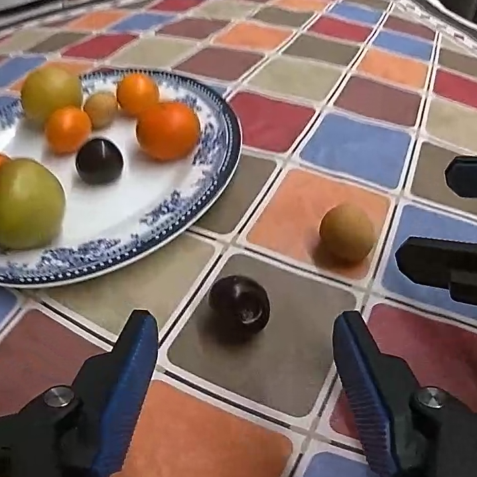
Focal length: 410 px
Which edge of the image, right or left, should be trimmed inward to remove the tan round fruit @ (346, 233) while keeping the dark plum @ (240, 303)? right
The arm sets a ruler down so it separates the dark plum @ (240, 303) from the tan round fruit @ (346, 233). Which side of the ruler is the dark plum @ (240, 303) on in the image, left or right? left
